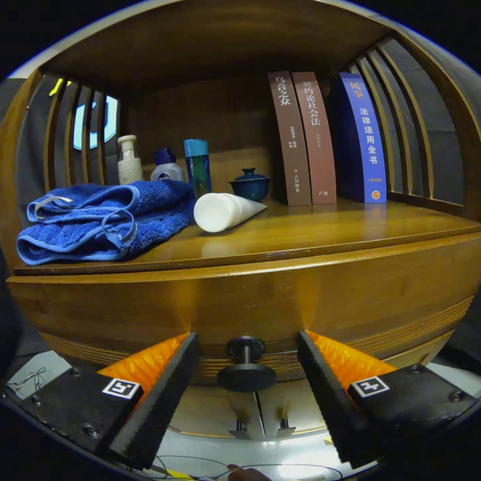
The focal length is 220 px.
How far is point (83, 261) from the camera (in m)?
0.14
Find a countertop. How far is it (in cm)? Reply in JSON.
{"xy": [349, 227], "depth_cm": 16.8}
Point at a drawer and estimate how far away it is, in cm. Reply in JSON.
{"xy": [284, 304], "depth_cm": 12.7}
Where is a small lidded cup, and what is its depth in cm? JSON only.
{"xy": [250, 185], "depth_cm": 34.0}
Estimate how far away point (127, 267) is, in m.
0.14
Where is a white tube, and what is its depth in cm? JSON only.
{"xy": [224, 210], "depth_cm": 18.0}
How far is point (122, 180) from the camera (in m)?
0.32
